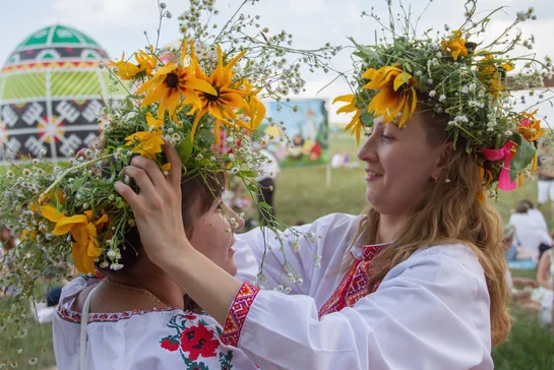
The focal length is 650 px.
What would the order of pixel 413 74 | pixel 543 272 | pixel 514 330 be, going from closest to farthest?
pixel 413 74
pixel 514 330
pixel 543 272

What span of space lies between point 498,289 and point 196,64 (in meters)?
1.20

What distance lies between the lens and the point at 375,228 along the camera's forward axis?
8.08 feet

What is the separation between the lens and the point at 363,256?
7.63 ft

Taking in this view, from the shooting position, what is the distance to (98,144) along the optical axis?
182 centimetres

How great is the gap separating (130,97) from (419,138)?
0.98 metres

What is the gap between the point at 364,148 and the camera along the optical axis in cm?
230

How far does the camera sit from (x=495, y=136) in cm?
213

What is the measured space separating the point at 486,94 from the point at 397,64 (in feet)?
0.97

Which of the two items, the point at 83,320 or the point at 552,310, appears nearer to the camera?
the point at 83,320

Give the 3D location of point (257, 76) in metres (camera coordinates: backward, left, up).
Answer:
(-1.85, 0.05, 0.31)

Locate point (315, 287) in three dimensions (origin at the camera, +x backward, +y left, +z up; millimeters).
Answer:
(-2526, -150, -396)

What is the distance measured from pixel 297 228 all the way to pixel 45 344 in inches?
154

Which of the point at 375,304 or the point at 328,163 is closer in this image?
the point at 375,304

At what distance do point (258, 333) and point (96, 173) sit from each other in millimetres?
595

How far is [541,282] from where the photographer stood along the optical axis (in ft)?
24.6

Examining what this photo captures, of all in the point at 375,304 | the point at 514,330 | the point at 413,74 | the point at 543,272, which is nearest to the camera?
the point at 375,304

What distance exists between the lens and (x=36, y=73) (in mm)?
7087

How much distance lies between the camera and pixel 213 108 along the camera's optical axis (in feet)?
5.42

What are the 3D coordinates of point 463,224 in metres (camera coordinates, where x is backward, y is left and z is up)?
(-2.14, -0.61, -0.13)

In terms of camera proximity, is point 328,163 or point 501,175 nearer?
point 501,175

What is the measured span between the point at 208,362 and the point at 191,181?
1.65ft

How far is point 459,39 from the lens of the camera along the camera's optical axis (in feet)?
6.93
